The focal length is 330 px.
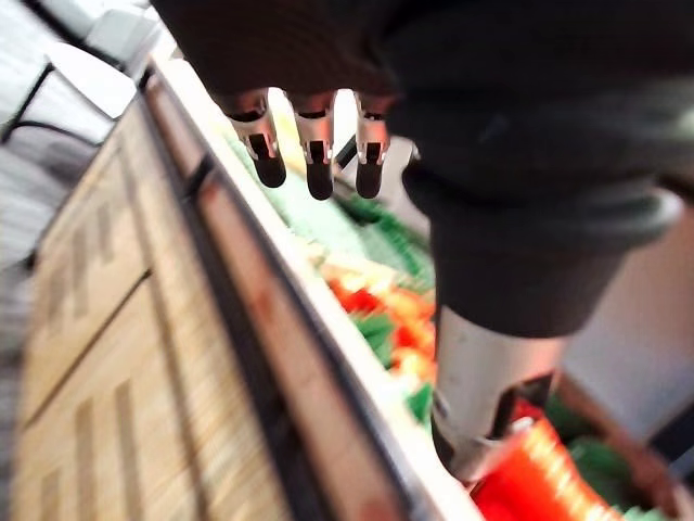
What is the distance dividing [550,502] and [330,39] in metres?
0.212

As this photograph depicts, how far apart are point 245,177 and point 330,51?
217 mm

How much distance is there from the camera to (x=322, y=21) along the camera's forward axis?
61mm

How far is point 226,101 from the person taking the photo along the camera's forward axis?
0.399ft

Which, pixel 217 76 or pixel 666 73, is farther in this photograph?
pixel 217 76

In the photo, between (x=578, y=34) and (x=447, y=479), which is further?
(x=447, y=479)

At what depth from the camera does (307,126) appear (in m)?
0.157

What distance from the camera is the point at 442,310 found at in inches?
2.68

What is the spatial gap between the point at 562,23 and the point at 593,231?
0.025 meters

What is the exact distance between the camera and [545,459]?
170 millimetres

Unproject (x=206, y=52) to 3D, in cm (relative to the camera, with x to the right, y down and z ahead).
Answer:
(-3.6, -5.3, 7.9)

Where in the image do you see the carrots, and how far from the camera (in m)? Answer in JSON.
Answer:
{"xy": [542, 478], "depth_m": 0.166}

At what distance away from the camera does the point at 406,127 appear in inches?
2.11

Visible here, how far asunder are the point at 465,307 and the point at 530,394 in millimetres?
30

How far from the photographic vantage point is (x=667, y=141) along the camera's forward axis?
0.129ft

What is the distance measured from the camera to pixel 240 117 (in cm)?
13.6

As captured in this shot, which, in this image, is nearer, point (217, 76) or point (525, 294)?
point (525, 294)

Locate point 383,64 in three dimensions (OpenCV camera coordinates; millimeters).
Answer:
(4, -33, 53)
